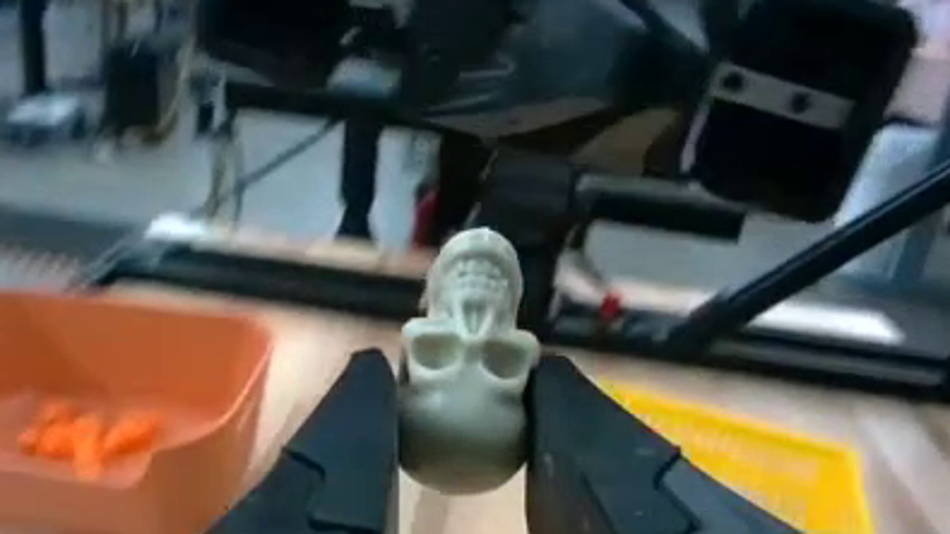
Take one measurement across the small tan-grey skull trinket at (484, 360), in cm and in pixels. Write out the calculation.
True size ≈ 1.7 cm
Endpoints: (403, 357), (535, 363)
Size in the image = √((535 − 403)² + (363 − 357)²) = 132 px
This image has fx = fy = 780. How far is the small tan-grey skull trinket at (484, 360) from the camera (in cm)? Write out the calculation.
Distance from the camera = focal length × true size ÷ size in the image = 780 × 1.7 ÷ 132 = 10.0 cm
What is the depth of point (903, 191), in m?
0.573
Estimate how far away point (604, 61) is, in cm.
13.9
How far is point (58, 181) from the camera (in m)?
3.652
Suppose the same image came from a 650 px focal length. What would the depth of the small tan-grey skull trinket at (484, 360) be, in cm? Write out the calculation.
Distance from the camera = focal length × true size ÷ size in the image = 650 × 1.7 ÷ 132 = 8.4 cm
